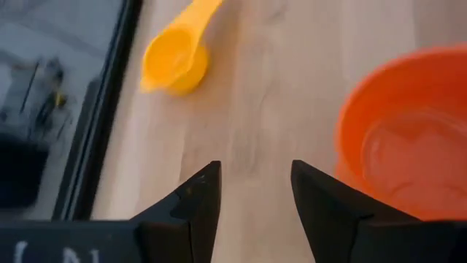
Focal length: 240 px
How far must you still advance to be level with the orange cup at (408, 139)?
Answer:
0.038m.
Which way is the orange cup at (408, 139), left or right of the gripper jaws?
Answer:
Right.
